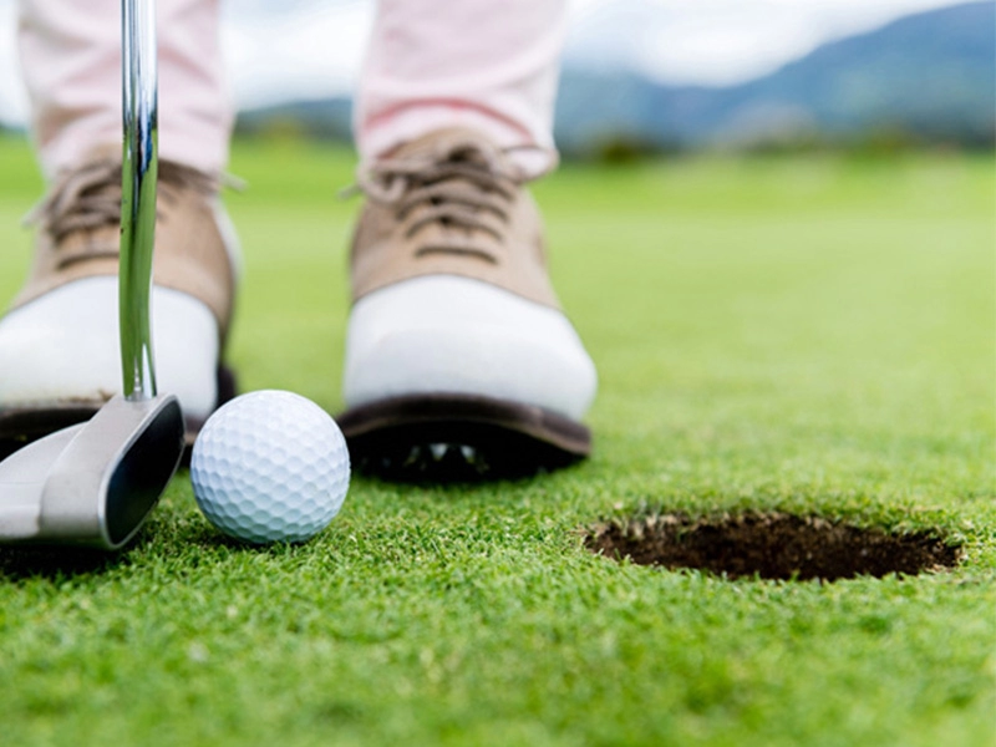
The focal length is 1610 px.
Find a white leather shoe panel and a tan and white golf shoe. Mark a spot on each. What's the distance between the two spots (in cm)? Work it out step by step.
White leather shoe panel: pixel (466, 347), depth: about 56.8 cm
Tan and white golf shoe: pixel (458, 321), depth: about 57.8 cm
Difference across the image: about 1.0 cm
Depth difference = 57.8 - 56.8 = 1.0 cm
Total distance = sqrt(difference across the image^2 + depth difference^2) = sqrt(1.0^2 + 1.0^2) = 1.4 cm
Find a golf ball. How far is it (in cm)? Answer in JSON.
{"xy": [270, 467], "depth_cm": 50.3}
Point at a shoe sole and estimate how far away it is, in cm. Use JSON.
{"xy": [458, 438], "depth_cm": 56.1}
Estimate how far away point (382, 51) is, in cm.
66.0
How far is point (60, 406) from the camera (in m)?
0.55
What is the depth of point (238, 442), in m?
0.51
